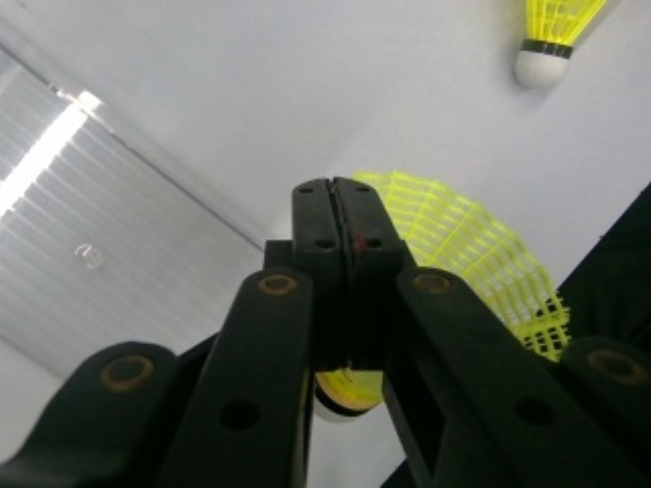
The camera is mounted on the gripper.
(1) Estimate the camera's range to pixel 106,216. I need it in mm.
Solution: 247
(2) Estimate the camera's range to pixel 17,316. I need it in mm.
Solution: 249
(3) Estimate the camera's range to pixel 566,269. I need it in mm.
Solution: 287
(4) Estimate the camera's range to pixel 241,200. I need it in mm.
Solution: 256
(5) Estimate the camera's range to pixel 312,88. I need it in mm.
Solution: 251
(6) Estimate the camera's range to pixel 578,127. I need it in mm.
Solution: 274
